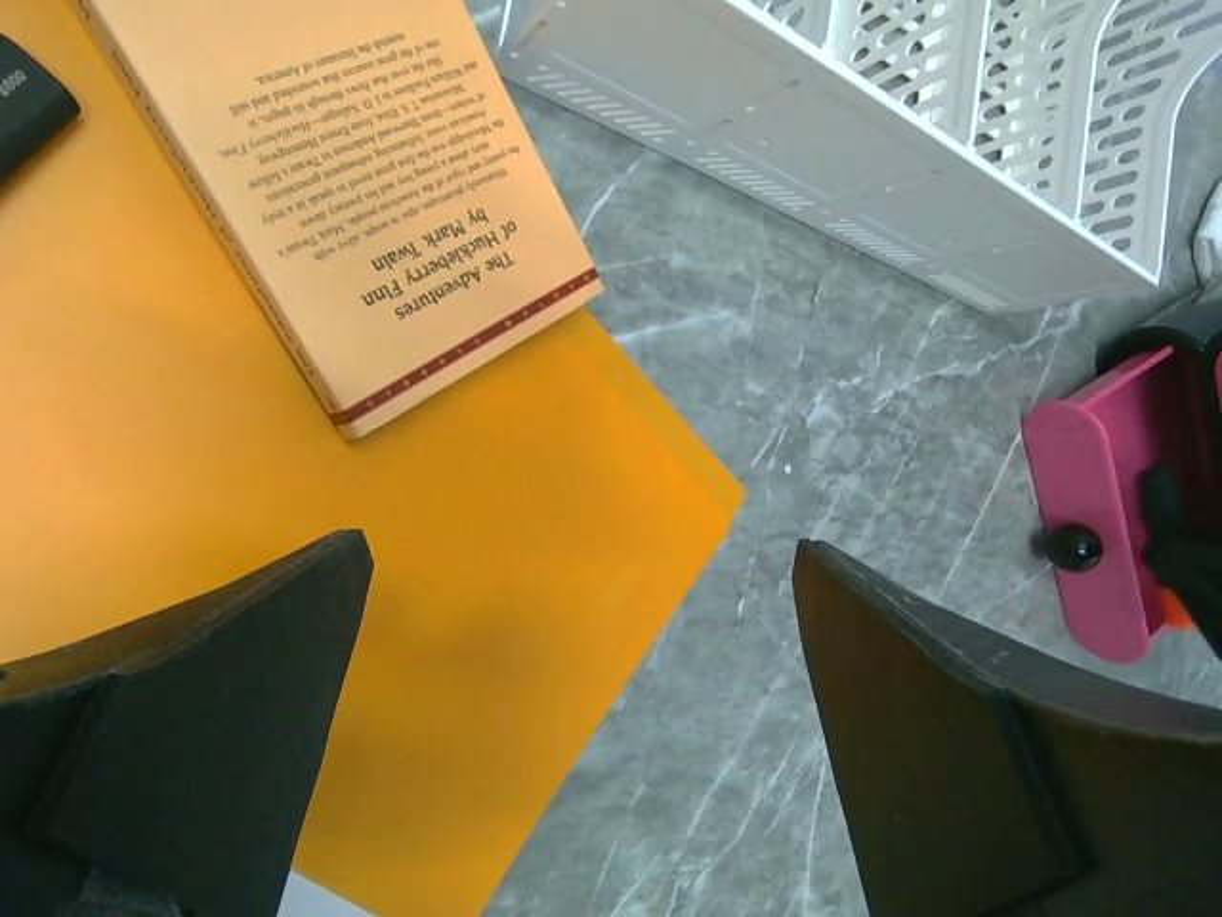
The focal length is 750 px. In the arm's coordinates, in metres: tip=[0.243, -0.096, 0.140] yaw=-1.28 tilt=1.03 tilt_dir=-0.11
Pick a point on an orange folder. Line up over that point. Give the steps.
Orange folder: at (541, 511)
Where the gripper would land: (388, 521)
Gap right in the image ~ 0.058 m
Gap up in the image ~ 0.002 m
Image right, in the arm's axes = (cos(yaw), sin(yaw)) = (cos(-1.28), sin(-1.28)) = (0.287, -0.958)
Image up, in the arm's axes = (-sin(yaw), cos(yaw)) = (0.958, 0.287)
Move = gap right * image right + gap up * image up = 0.058 * (0.287, -0.958) + 0.002 * (0.958, 0.287) = (0.019, -0.055) m
New position = tip + move = (0.243, -0.096) + (0.019, -0.055) = (0.262, -0.151) m
Distance to move = sqrt(0.019**2 + (-0.055)**2) = 0.058 m
Lined up to begin with (within 0.02 m)? 0.058 >= 0.02, so no
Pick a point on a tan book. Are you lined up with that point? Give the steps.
Tan book: at (350, 144)
Where the gripper would land: (388, 521)
Gap right in the image ~ -0.022 m
Gap up in the image ~ 0.116 m
Image right, in the arm's axes = (cos(yaw), sin(yaw)) = (cos(-1.28), sin(-1.28)) = (0.287, -0.958)
Image up, in the arm's axes = (-sin(yaw), cos(yaw)) = (0.958, 0.287)
Move = gap right * image right + gap up * image up = -0.022 * (0.287, -0.958) + 0.116 * (0.958, 0.287) = (0.105, 0.054) m
New position = tip + move = (0.243, -0.096) + (0.105, 0.054) = (0.348, -0.042) m
Distance to move = sqrt(0.105**2 + 0.054**2) = 0.118 m
Lined up (within 0.02 m)? 0.118 >= 0.02, so no
